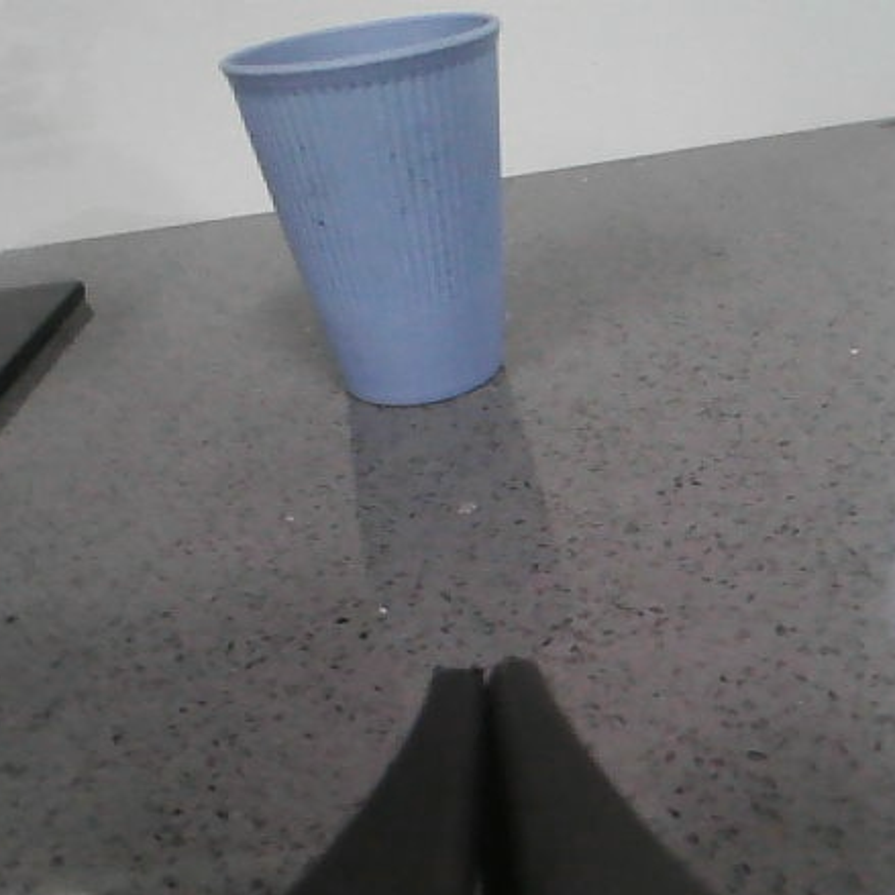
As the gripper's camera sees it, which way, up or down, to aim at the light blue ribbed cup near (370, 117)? Up
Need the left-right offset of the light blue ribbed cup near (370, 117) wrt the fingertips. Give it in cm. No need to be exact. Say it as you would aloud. Three centimetres left
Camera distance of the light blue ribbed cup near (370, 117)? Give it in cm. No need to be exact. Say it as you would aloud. Twenty-six centimetres
